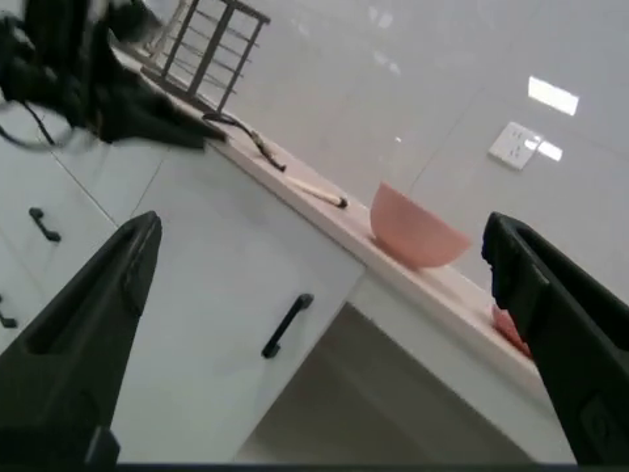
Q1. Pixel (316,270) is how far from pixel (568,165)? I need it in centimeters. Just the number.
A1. 70.9

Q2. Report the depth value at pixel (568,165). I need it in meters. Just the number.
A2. 0.949

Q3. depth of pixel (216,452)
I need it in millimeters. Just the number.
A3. 585

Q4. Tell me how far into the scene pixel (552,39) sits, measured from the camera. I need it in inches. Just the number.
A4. 38.7

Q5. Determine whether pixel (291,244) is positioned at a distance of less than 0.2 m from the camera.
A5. Nope.

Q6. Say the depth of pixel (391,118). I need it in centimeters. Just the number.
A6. 115.8

